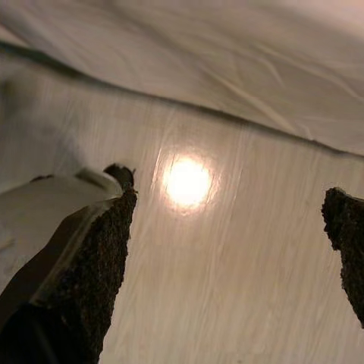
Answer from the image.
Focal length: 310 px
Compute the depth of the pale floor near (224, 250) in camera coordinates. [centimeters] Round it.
70 centimeters
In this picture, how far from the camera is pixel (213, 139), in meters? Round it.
0.66 meters
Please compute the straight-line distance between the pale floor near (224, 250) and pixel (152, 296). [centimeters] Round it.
19 centimeters
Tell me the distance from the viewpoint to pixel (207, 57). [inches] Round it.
11 inches
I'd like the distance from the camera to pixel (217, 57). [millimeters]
282 millimeters
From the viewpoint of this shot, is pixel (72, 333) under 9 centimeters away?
Yes
